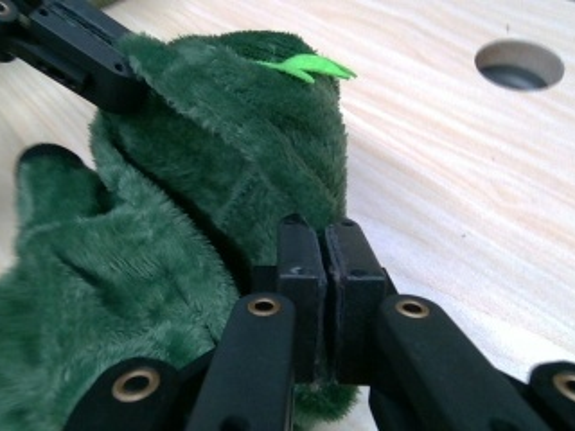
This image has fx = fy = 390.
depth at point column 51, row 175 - 0.156 m.
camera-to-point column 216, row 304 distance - 0.097 m.
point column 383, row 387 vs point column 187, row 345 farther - Point column 187, row 345.
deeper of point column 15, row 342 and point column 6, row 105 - Point column 6, row 105.
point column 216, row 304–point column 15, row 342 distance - 0.089 m.
